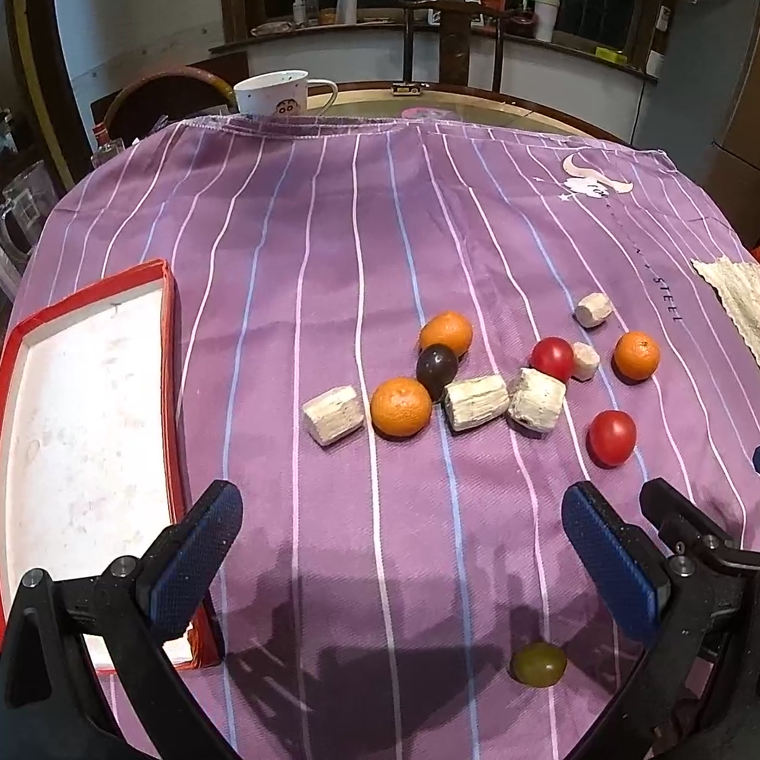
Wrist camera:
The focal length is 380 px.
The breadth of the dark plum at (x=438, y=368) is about 0.024 m.
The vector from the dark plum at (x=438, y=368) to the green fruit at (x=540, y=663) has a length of 0.171 m.
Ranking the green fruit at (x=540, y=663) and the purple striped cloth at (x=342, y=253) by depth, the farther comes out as the purple striped cloth.
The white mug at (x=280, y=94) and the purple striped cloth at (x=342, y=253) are 0.273 m apart.
